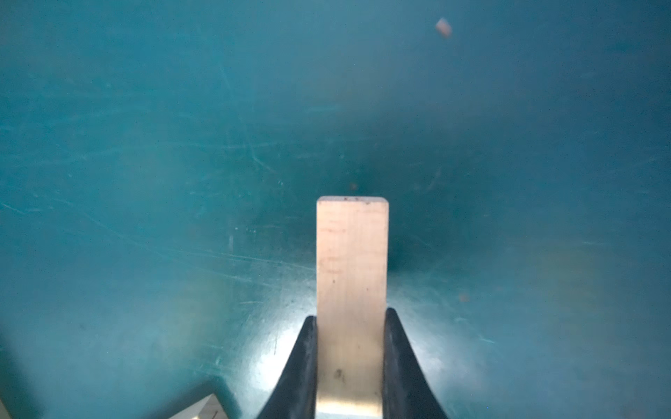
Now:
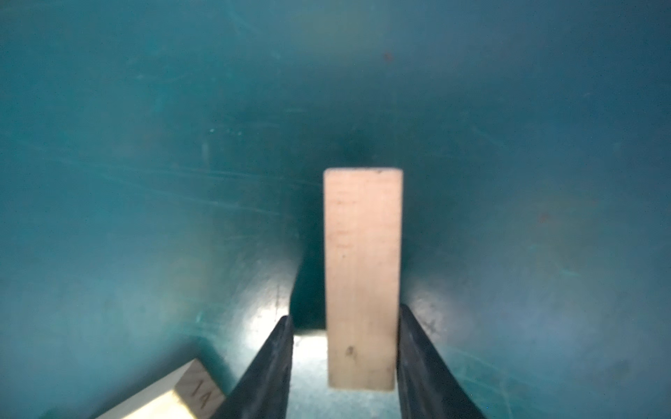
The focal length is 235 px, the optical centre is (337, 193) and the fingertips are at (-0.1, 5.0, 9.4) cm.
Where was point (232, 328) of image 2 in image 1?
[241, 370]
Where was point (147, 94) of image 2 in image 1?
[195, 204]
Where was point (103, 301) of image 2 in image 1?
[149, 344]
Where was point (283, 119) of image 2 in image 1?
[283, 224]
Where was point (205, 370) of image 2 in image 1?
[219, 403]
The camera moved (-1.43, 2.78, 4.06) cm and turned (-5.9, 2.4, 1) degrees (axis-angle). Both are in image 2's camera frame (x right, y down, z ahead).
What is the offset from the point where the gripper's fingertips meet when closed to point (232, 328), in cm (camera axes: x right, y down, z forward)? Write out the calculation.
Match in image 1: (241, 370)
Lens distortion: small, but non-square pixels can throw off triangulation
Depth by eye ≈ 9.8 cm
Right of the camera ≈ -4.4 cm
Down from the camera ≈ 5.3 cm
Offset = (right, down, depth) − fingertips = (-4.4, 5.3, 9.8) − (-0.1, 5.0, 9.4) = (-4.3, 0.3, 0.4) cm
Between the fingers? maybe
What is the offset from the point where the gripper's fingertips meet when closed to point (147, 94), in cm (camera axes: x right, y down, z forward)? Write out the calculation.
Match in image 1: (195, 204)
Lens distortion: small
With the camera's turn undone = (195, 204) rotated by (5.9, -2.4, -1) degrees = (181, 182)
Parallax in y = 182 − 94 = 88 px
Pixels from centre = 182 − 193 = -11 px
Depth = (focal length × move down − pixels from centre × move ahead) / parallax = (235 × 2.78 − (-11) × 4.06) / 88 = (653.3 − (-44.66)) / 88 = 697.96 / 88 = 7.9 cm
Right of the camera ≈ -6.4 cm
Down from the camera ≈ -3.1 cm
Offset = (right, down, depth) − fingertips = (-6.4, -3.1, 7.9) − (-0.1, 5.0, 9.4) = (-6.3, -8.1, -1.5) cm
Between the fingers? no
